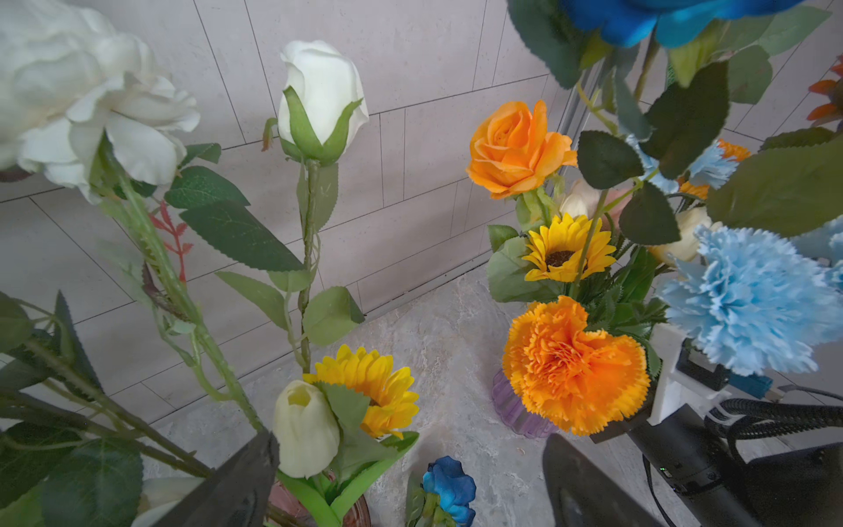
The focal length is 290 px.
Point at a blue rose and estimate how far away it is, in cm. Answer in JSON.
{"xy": [446, 480], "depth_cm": 34.5}
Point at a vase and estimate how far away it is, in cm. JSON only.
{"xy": [525, 423], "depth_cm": 40.9}
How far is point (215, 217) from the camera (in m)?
0.135
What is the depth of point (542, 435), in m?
0.422
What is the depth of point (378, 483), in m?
0.389
